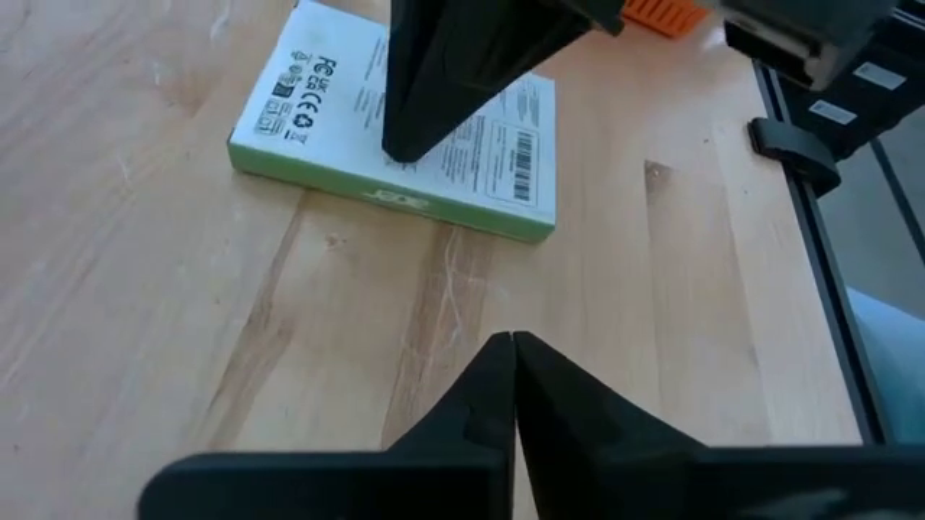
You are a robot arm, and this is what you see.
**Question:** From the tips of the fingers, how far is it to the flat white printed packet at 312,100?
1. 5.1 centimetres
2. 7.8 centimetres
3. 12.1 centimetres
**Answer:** 3.

